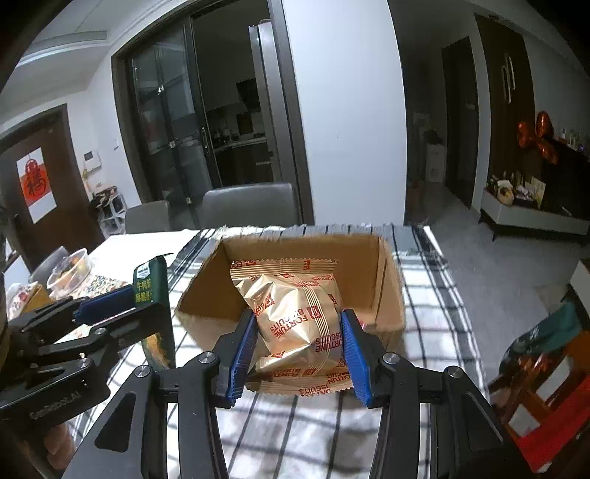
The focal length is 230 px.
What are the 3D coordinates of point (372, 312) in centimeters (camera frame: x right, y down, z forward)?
(12.2, 9.6, 34.8)

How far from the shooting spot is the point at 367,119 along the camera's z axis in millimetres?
1053

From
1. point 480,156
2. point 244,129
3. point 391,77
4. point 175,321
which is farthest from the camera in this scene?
point 244,129

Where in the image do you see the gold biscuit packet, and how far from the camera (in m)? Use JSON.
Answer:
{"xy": [295, 313], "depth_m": 0.100}

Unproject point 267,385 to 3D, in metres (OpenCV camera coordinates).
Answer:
(-0.015, 0.062, 0.094)

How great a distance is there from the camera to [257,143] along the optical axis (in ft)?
10.15

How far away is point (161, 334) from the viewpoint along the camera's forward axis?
0.12 m

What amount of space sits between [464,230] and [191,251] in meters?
2.26

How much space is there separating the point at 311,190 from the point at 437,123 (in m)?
2.65

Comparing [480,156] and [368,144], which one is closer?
[368,144]

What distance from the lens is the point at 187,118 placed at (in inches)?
52.04

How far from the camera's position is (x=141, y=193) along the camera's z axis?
5.550 ft

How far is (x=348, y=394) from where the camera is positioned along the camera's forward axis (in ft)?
0.84

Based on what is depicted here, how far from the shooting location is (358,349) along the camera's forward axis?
83 mm

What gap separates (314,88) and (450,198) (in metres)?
2.35

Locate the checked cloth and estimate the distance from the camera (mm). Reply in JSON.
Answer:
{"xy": [435, 295], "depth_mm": 367}

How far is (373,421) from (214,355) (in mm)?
255

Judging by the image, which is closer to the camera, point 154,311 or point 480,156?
point 154,311

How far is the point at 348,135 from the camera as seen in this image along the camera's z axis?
3.727 ft
